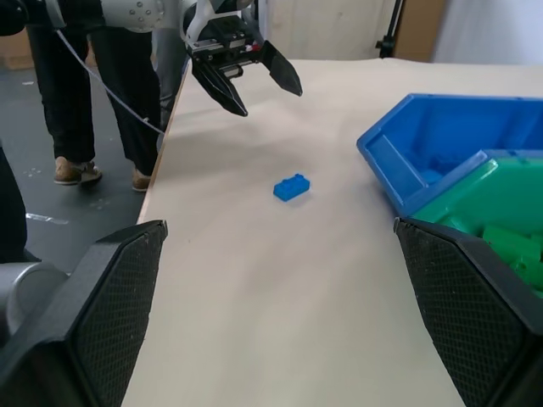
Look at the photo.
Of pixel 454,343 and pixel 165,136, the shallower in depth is pixel 454,343.
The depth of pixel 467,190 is 0.204 metres.
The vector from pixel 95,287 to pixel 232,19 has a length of 0.327 metres.
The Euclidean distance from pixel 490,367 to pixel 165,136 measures 0.382 metres.
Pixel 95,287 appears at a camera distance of 0.061 metres.
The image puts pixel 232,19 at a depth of 0.324 metres.
